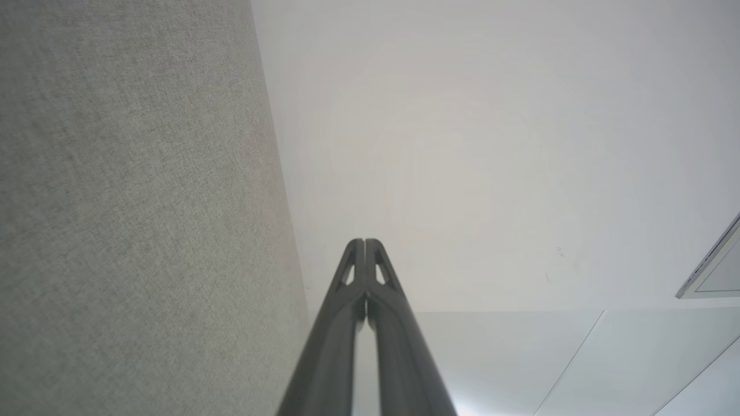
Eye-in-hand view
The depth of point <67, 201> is 0.121 m.
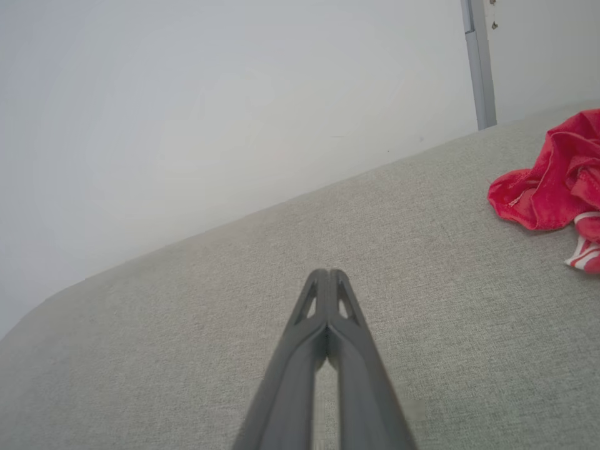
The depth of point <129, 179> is 0.636 m.
